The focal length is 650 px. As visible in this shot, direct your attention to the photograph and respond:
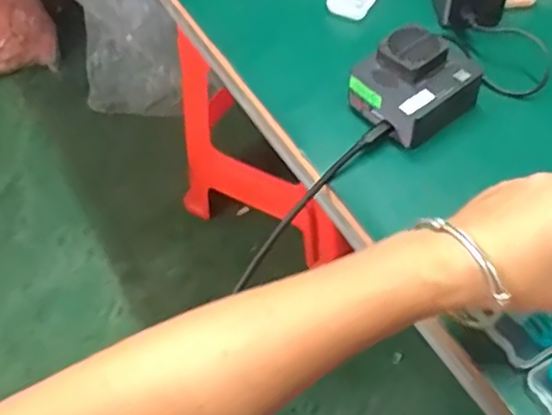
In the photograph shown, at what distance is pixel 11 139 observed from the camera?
1502 mm

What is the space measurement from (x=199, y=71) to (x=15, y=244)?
24.45 inches

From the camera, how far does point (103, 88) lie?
157.9 cm

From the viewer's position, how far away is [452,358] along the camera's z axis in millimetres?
383

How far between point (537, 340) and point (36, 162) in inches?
50.17

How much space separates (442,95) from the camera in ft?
1.54

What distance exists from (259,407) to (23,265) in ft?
4.05

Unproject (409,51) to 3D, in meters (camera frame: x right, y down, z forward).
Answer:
(0.098, -0.113, 0.478)

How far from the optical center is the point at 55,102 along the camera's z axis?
157.6 cm

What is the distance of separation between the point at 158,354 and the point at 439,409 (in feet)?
3.00

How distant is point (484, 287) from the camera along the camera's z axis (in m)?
0.31

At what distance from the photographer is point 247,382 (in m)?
0.28

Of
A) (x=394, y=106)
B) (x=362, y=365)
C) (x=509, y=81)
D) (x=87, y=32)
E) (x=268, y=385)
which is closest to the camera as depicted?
(x=268, y=385)

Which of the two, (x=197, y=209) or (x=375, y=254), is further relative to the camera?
(x=197, y=209)

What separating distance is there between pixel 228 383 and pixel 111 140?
142.1 centimetres

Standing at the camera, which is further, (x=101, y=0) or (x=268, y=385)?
(x=101, y=0)

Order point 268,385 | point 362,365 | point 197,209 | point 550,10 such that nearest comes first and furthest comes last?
point 268,385 → point 550,10 → point 362,365 → point 197,209

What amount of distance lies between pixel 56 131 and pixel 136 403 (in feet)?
4.66

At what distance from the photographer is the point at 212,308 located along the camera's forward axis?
0.30 meters

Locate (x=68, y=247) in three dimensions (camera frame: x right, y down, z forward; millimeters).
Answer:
(-433, 85, 1392)

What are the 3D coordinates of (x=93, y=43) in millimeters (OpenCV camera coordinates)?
(-439, -394, 1626)

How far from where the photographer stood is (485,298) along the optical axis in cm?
30.8
